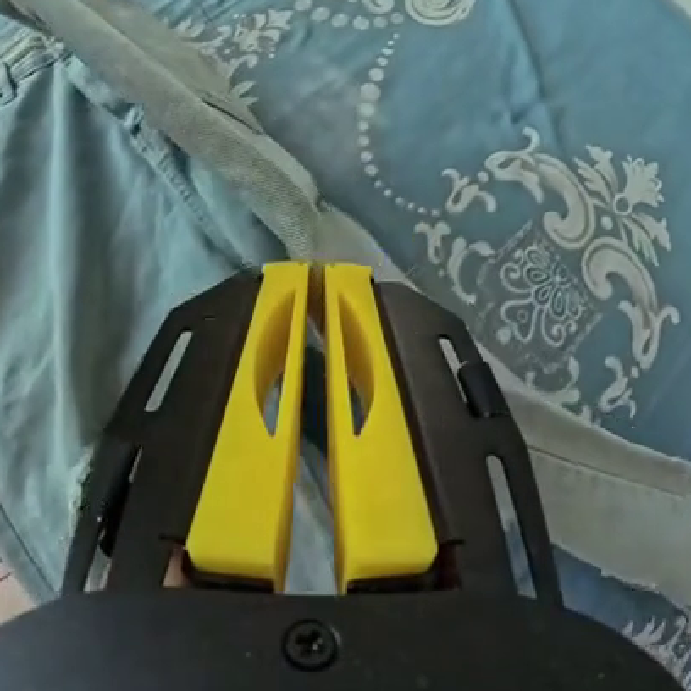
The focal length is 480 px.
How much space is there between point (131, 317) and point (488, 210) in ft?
1.316

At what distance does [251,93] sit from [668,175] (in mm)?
554

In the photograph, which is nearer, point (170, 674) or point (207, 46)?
point (170, 674)

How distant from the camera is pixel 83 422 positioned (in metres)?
0.419

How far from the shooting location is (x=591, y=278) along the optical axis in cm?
51.4

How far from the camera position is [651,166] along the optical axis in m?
0.532

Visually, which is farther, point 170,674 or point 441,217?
point 441,217

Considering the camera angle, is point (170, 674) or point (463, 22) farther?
point (463, 22)

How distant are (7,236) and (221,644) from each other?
1.817 feet

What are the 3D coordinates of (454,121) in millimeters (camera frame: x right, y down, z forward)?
(133, -262, 520)

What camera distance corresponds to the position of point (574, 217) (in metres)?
0.518

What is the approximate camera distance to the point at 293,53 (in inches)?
20.33

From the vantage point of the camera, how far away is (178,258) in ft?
1.493

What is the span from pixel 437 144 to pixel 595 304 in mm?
259

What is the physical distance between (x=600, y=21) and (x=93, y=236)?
0.754 metres

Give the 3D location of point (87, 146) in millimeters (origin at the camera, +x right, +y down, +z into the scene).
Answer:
(-293, -219, 462)

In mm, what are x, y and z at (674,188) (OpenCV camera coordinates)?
(445, -193, 532)

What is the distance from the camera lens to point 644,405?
0.506m

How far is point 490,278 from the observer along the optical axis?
0.504 metres

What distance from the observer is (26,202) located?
0.449 metres

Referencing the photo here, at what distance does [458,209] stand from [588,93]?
270 millimetres
